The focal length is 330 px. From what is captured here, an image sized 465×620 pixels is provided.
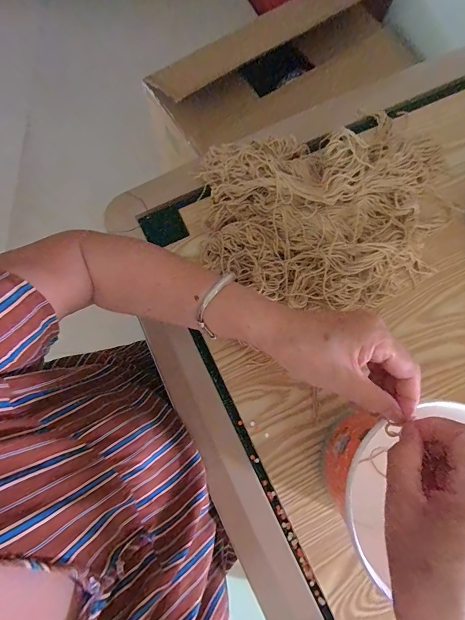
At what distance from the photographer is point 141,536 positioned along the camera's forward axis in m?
0.28

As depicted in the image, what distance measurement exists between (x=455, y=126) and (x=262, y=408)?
0.49 metres

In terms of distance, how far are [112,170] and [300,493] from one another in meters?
1.15

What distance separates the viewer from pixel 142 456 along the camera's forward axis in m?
0.32

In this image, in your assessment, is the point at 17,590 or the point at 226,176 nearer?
the point at 17,590

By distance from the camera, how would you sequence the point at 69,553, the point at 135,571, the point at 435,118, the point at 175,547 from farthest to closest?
1. the point at 435,118
2. the point at 175,547
3. the point at 135,571
4. the point at 69,553

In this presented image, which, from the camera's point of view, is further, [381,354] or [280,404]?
[280,404]

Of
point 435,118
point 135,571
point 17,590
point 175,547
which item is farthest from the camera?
point 435,118

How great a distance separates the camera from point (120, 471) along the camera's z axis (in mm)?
286

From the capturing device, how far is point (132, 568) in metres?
0.25

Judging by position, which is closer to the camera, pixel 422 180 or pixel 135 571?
pixel 135 571

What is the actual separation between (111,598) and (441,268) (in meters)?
0.49

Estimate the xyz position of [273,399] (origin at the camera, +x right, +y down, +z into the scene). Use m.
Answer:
(0.050, 0.109, 0.395)

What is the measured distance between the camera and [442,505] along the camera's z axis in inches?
7.73

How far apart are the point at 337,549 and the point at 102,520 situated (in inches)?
10.58

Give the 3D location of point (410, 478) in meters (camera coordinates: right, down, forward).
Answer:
(0.117, 0.111, 0.214)

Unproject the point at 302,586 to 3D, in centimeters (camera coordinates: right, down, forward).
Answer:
(7.9, 31.2, 36.7)

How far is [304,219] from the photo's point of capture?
0.40 m

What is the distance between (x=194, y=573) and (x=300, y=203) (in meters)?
0.41

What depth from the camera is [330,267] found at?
0.39 m

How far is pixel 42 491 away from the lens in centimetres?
21.5

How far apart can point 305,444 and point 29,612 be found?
288mm

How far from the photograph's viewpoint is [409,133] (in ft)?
1.54
